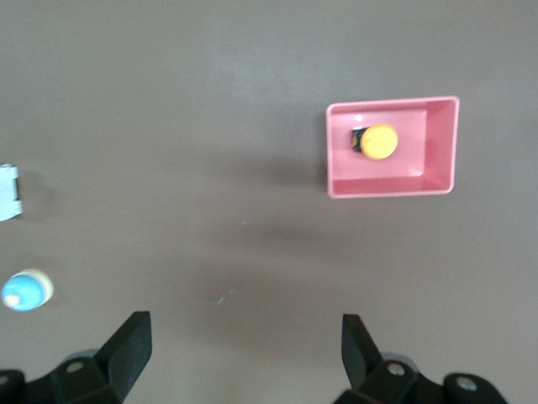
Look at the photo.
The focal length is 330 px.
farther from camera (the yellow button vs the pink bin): pink bin
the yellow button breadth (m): 0.04
